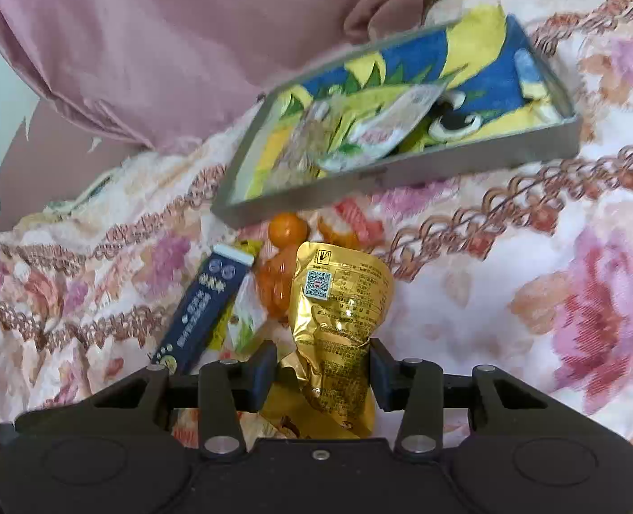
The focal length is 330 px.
Seen from the camera, pixel x=574, y=313 lies at a depth of 142 mm.
Pixel x=513, y=298 sits 168 mm from the camera.
In the comparison between pixel x=340, y=142 and pixel x=604, y=280, the closer to the camera is pixel x=604, y=280.
In this image, the depth of pixel x=536, y=224 is roughly 182 mm.
